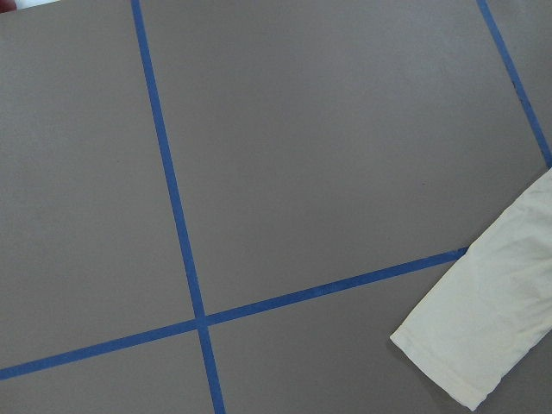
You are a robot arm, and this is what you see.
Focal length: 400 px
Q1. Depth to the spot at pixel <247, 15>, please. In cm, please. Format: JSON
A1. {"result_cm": 46.8}

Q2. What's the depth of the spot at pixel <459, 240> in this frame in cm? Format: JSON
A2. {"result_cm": 41.3}

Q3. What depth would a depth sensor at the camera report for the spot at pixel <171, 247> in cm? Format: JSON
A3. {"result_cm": 40.9}

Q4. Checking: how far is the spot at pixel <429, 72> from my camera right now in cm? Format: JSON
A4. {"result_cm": 45.5}

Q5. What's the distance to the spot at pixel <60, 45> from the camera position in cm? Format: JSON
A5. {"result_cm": 45.7}

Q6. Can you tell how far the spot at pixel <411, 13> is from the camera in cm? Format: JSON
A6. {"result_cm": 47.1}

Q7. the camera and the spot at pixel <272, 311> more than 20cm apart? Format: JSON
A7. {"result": true}

